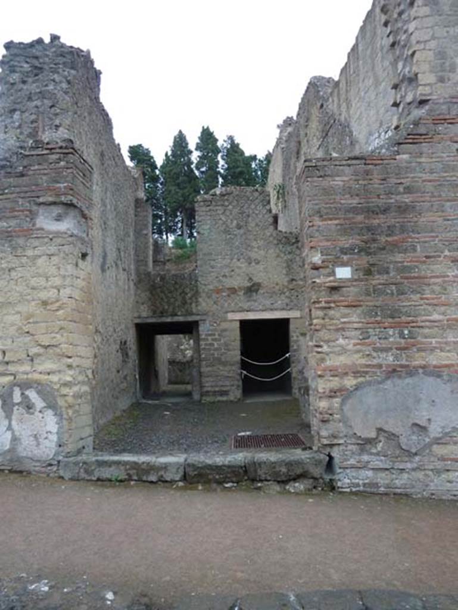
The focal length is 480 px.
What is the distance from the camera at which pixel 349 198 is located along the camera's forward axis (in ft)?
15.7

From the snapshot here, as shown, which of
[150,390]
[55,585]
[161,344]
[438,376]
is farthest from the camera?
[161,344]

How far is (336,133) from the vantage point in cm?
1142

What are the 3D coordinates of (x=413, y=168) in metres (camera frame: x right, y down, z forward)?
(1.85, -1.37, 4.79)

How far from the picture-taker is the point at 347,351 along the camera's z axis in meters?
4.59

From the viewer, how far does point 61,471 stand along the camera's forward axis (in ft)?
15.5

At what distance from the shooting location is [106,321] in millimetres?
9914

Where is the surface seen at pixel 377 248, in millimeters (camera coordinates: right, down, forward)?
(1463, -561, 4707)

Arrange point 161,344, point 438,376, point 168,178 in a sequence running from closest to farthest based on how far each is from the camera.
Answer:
point 438,376
point 161,344
point 168,178

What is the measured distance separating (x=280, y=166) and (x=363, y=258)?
47.5ft

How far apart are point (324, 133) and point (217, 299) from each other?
5.13m

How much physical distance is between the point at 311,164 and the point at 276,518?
10.9ft

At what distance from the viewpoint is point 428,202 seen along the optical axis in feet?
15.5

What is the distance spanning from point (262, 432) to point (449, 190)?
204 inches

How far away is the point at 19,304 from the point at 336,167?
11.7 feet

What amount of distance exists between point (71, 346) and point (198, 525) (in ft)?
7.35

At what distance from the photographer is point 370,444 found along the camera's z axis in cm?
450

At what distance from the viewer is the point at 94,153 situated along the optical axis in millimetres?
9438

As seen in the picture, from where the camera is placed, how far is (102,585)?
2.80 metres

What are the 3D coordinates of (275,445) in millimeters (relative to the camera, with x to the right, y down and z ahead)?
(689, 2088, 7074)

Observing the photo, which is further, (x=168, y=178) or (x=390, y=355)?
(x=168, y=178)

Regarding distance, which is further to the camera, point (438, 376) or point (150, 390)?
point (150, 390)

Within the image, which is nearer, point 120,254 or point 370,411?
point 370,411
